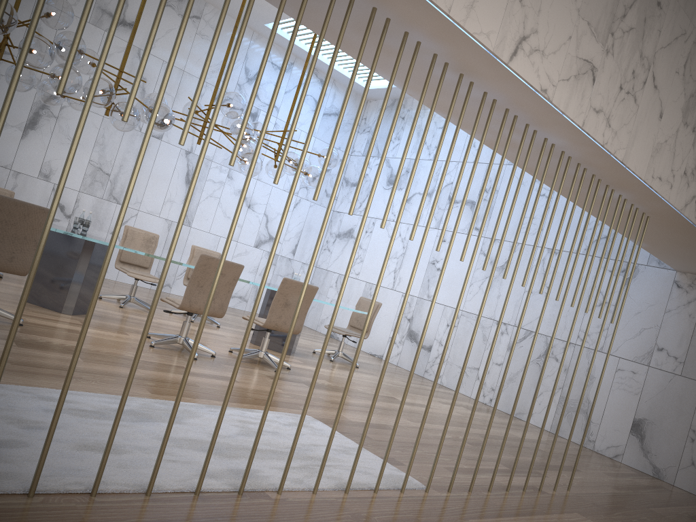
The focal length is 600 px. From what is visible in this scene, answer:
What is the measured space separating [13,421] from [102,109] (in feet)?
25.3

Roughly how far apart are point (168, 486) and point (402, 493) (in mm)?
1551

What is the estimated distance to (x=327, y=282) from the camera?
40.7 ft

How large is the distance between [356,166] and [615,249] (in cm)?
593

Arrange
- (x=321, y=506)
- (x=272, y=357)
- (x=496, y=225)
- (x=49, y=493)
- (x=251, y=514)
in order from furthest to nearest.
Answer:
1. (x=272, y=357)
2. (x=496, y=225)
3. (x=321, y=506)
4. (x=251, y=514)
5. (x=49, y=493)

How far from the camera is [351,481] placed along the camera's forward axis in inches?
134

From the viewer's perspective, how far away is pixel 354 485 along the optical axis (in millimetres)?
3523

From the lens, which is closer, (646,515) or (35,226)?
(35,226)

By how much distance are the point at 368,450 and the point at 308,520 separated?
63.4 inches

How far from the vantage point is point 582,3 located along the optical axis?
3.56 m

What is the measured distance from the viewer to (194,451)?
3.26 m

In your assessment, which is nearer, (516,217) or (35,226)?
(35,226)

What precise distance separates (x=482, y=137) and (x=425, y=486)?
2.27 m

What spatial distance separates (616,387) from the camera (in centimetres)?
775

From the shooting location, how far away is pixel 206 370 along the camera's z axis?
5.45 metres

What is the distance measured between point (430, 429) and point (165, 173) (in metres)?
6.75

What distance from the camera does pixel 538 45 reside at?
337 centimetres

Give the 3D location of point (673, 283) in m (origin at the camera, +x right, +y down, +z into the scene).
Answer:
(4.09, 0.28, 7.56)

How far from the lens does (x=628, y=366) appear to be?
771cm

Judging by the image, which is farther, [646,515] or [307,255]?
[307,255]

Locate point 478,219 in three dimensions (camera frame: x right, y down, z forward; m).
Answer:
(2.16, -0.69, 10.02)

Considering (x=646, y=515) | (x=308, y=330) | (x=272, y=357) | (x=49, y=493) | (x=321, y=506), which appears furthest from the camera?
(x=308, y=330)

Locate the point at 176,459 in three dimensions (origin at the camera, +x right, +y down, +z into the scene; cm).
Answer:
(-87, 101, 306)
